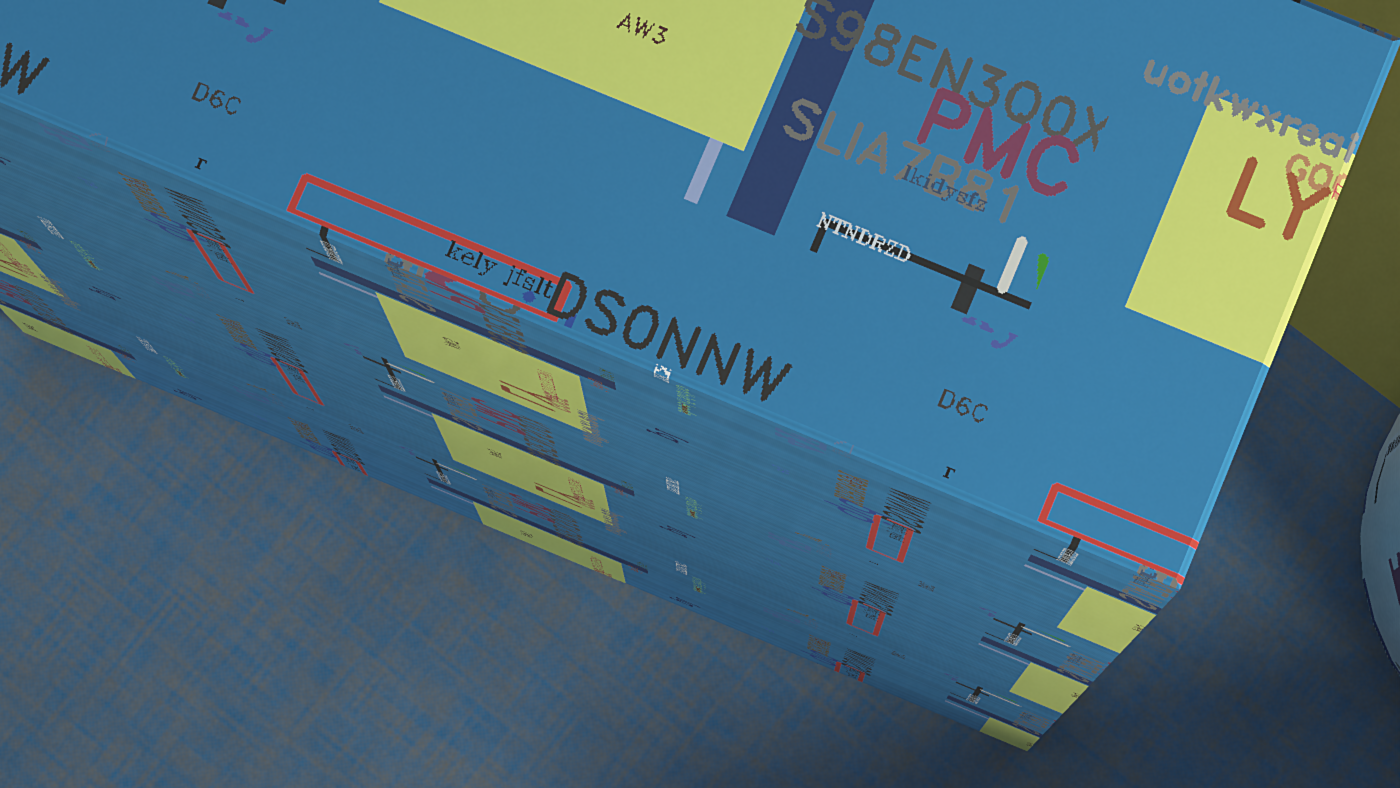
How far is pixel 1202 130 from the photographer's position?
16.03 inches

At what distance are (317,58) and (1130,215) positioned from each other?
0.274ft

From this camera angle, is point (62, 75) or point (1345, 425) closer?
point (62, 75)

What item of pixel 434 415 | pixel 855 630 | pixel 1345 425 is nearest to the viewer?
pixel 434 415

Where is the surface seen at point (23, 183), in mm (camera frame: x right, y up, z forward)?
(-77, 24, 460)

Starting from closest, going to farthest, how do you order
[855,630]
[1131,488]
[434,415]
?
[1131,488] → [434,415] → [855,630]

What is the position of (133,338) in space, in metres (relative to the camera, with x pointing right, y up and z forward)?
(-0.079, 0.008, 0.567)

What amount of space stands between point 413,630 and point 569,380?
0.186 meters

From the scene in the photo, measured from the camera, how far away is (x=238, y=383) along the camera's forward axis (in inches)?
22.32

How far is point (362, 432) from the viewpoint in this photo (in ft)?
1.845

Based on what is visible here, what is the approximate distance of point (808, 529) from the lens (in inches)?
18.50

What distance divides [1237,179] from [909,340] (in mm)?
37

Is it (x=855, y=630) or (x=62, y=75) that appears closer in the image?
(x=62, y=75)

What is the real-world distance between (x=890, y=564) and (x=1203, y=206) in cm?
8.0

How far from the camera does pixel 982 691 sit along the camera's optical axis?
55.7 cm

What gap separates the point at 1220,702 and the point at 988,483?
0.218 metres

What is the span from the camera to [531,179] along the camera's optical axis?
0.407 meters

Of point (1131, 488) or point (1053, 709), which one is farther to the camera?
point (1053, 709)

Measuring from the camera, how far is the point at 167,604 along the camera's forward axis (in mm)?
614

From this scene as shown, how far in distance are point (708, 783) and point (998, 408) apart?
0.708 feet

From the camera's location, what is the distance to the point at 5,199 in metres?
0.480

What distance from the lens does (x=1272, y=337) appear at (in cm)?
40.4

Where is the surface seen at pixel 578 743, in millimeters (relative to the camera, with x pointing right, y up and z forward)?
(-18, -53, 610)
